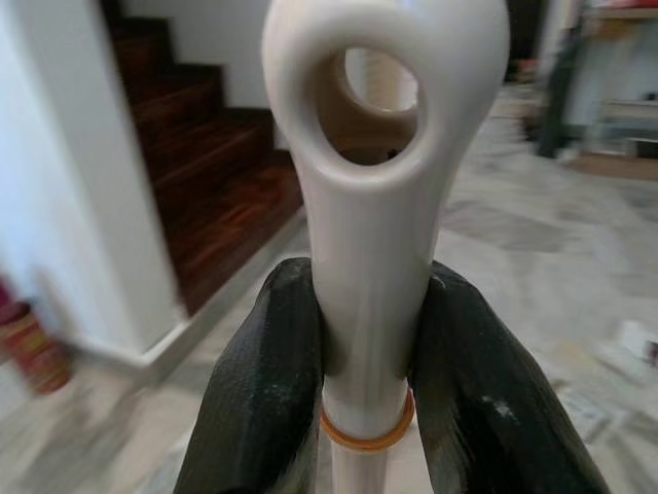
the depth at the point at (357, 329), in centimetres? around 7.5 cm
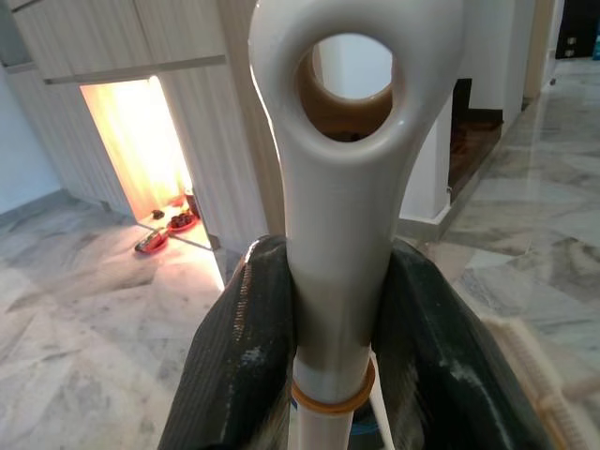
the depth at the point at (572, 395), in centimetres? around 87.3 cm
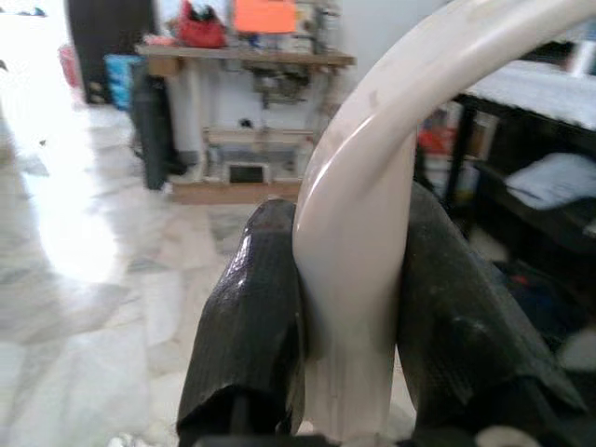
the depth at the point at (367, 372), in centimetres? around 7.8 cm
